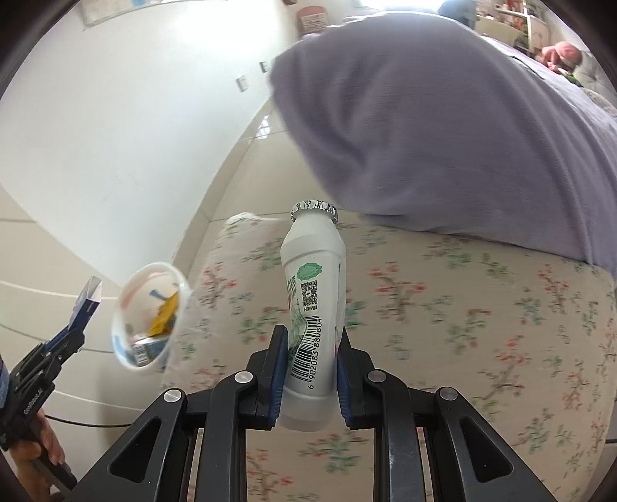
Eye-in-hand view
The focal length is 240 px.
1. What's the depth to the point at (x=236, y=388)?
2.7 inches from the camera.
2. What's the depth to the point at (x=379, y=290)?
8.8 inches from the camera.
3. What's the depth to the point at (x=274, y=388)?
2.9 inches from the camera.
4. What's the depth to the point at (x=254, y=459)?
6.7 inches from the camera.
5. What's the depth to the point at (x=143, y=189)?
21.7 inches from the camera.
